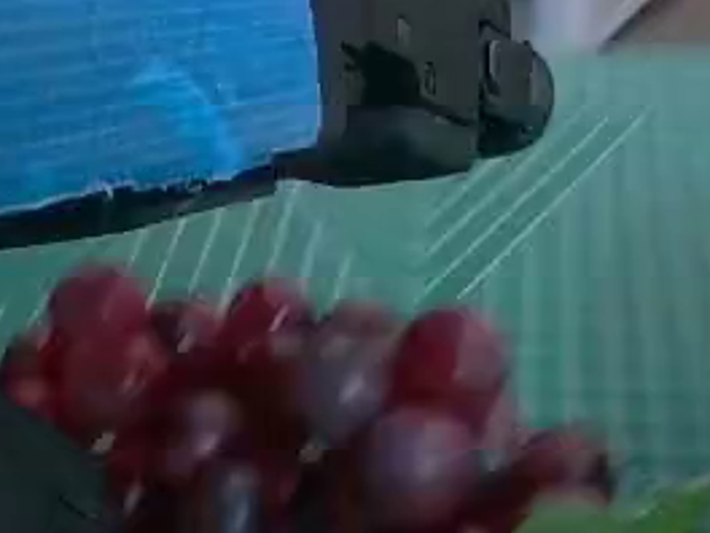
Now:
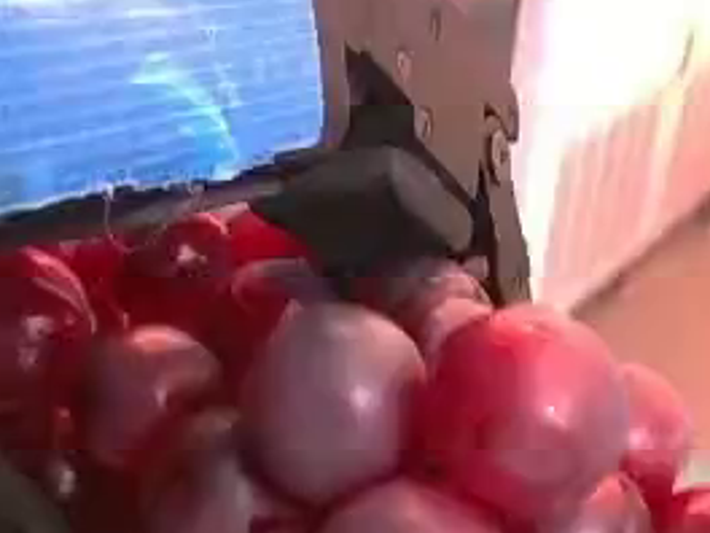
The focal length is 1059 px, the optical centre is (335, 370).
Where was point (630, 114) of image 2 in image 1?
out of view
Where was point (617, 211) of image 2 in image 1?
out of view
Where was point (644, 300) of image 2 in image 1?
[706, 1]
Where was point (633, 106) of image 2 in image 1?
out of view
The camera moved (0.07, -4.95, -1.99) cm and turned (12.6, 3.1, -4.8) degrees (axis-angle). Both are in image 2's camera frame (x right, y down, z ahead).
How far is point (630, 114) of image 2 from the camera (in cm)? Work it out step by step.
Same point in image 1: out of view, so can't triangulate
Depth by eye ≈ 199.4 cm
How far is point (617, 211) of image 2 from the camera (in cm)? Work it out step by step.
Same point in image 1: out of view, so can't triangulate
Depth by eye ≈ 213.6 cm
